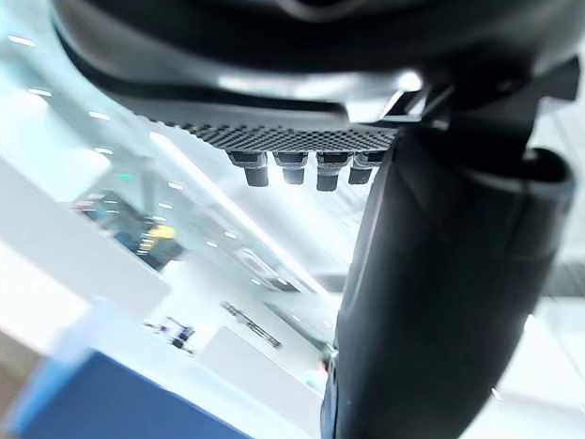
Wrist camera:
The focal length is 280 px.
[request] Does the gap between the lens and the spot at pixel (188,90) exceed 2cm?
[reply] yep
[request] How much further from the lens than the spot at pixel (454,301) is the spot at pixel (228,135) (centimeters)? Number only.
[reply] 2.9
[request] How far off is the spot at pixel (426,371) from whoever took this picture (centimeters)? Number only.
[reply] 5.1
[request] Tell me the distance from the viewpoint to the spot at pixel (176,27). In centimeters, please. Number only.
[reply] 4.2
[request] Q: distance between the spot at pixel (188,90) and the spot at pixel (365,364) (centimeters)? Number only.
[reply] 6.1
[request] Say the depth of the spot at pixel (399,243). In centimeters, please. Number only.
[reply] 4.8
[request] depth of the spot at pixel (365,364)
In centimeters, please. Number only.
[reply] 5.5
